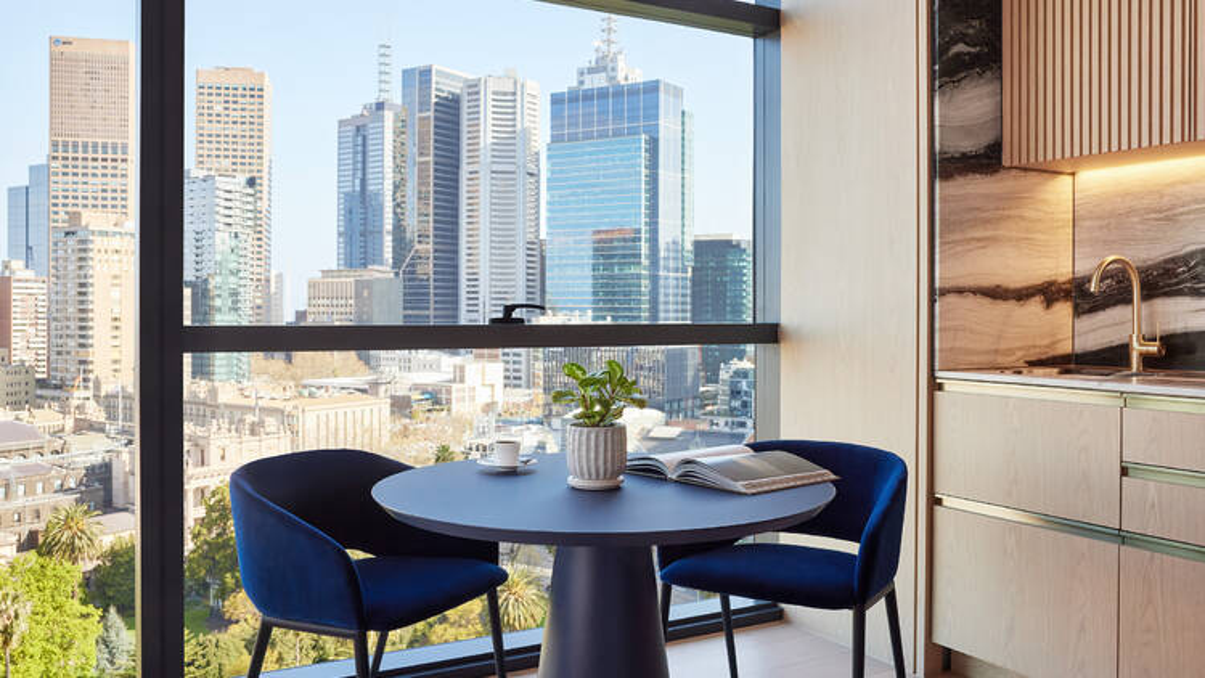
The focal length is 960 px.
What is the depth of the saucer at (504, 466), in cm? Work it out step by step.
Edge pixels: (475, 462), (537, 461)
Real span ≈ 14.6 cm
Apparent span = sqrt((537 - 475)^2 + (462 - 461)^2) = 62 px
Distance = focal length * real span / apparent span = 960 * 14.6 / 62 = 226.1 cm
